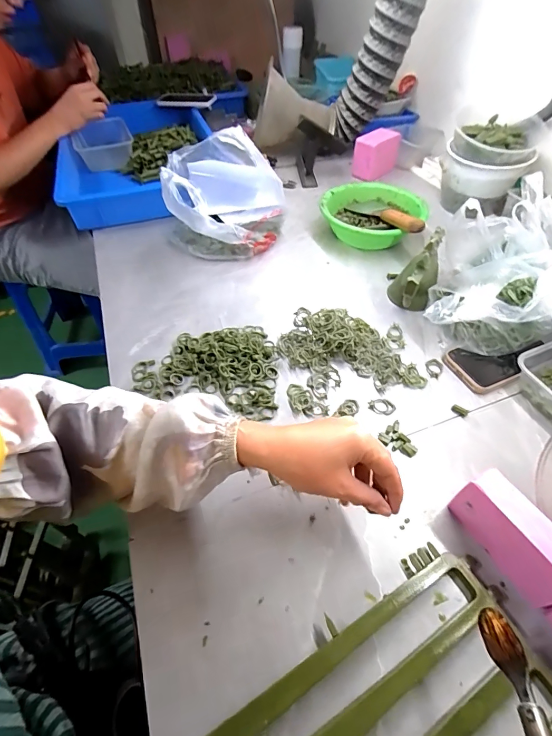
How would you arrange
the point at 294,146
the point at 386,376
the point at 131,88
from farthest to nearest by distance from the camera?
1. the point at 131,88
2. the point at 294,146
3. the point at 386,376

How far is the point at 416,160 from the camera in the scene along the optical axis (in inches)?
36.25

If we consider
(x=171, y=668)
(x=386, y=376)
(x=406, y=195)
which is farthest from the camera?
(x=406, y=195)

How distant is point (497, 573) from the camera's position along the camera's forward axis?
0.369m

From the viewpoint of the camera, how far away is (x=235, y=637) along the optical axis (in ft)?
1.086

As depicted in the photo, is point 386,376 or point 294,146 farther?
point 294,146

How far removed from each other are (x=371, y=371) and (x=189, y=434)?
306 mm

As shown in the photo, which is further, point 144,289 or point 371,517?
point 144,289

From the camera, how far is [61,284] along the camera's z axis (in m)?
1.002

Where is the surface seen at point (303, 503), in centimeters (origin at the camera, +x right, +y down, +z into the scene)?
(3.0, 14.8, 40.7)

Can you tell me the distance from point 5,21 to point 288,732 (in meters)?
1.400

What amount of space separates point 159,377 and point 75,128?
85.7cm

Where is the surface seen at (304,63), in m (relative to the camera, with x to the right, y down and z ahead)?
(0.116, -1.241, 1.440)

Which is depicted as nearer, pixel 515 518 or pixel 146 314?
pixel 515 518

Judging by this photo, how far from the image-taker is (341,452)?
0.313 m

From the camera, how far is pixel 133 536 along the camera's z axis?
0.383m

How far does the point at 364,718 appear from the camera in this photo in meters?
0.281

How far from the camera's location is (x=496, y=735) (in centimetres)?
29.5

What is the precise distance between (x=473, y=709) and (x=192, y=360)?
44.5cm

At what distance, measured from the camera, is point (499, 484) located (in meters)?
0.355

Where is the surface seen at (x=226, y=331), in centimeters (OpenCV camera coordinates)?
(-7.6, -5.6, 55.4)

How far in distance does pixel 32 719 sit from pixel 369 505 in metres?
0.350

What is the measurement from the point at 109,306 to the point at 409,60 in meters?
0.982
